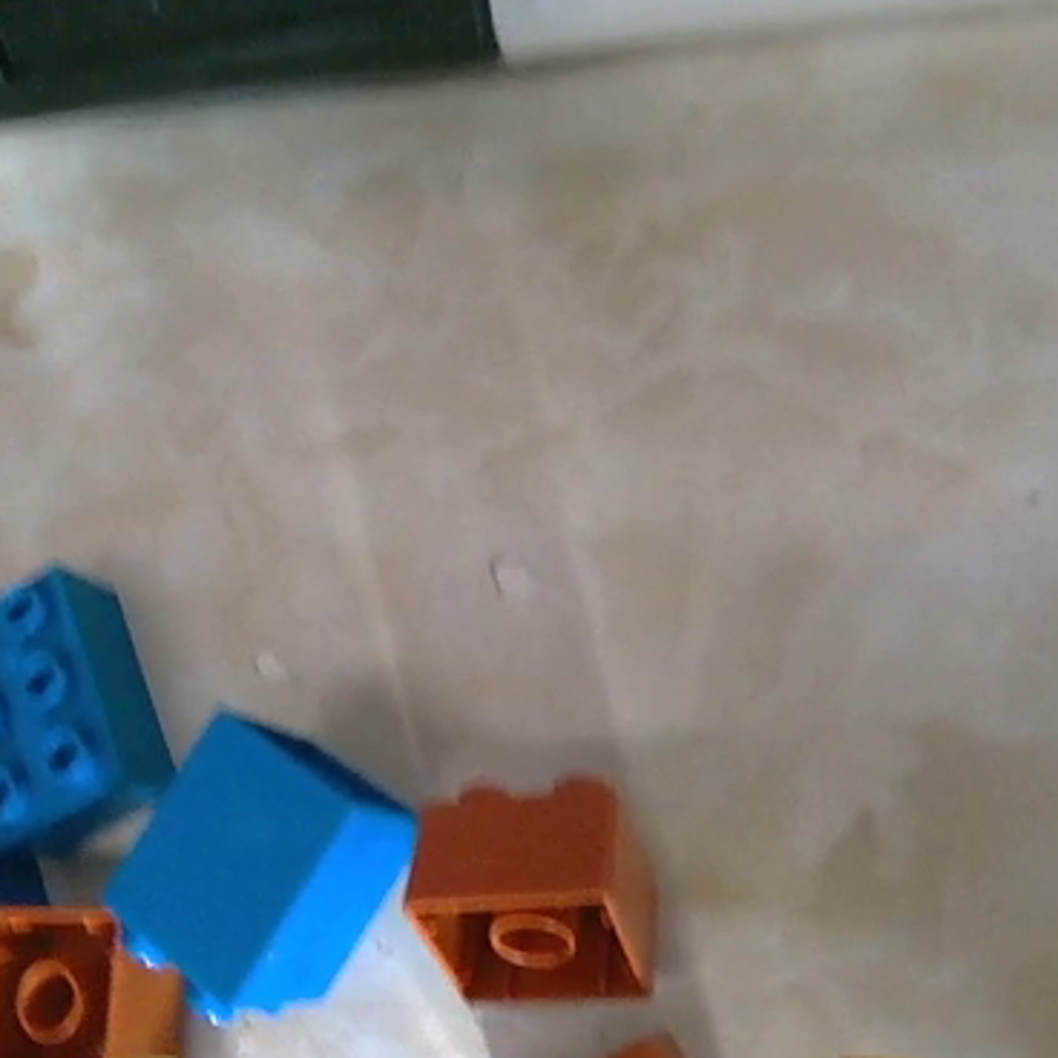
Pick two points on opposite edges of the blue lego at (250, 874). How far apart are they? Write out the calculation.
True size ≈ 4.0 cm
Opposite edges: (156, 816), (356, 941)
Apparent size = √((356 − 156)² + (941 − 816)²) = 236 px
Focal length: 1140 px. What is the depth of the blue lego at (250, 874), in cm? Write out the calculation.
Depth = focal length × true size / apparent size = 1140 × 4.0 / 236 = 19.3 cm
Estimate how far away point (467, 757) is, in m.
0.206
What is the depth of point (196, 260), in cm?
25.0
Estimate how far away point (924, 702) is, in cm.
18.4
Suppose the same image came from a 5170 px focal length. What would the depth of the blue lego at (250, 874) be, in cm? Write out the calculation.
Depth = focal length × true size / apparent size = 5170 × 4.0 / 236 = 87.6 cm
